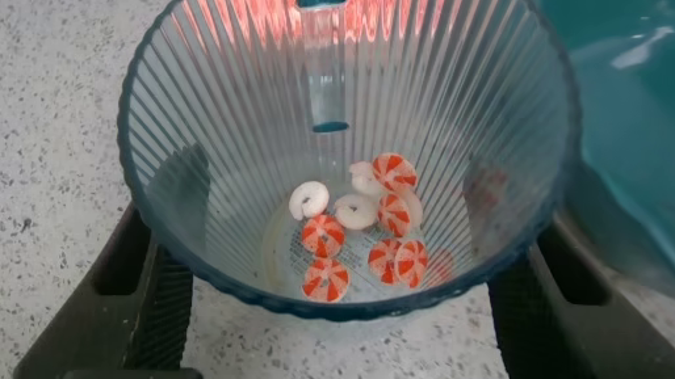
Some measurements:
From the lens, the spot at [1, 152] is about 243 mm away.
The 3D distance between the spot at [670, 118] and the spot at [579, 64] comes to 63 mm.
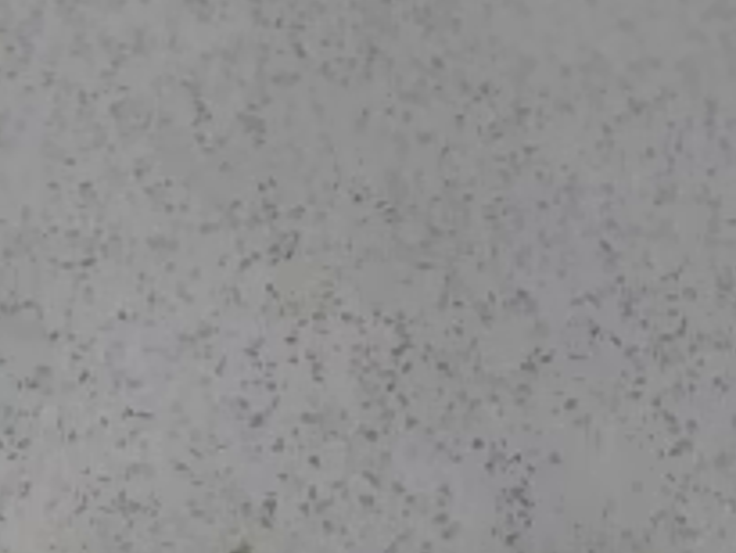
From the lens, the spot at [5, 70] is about 411 mm away.
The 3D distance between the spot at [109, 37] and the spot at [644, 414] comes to 237 mm.
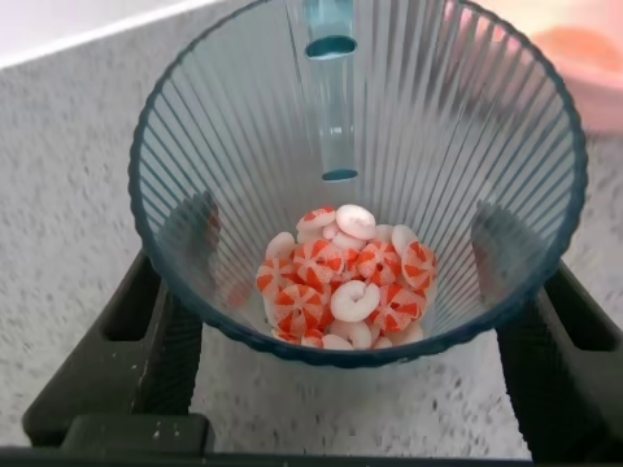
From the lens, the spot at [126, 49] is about 299 mm away.
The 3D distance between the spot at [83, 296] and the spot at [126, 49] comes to 181 mm.
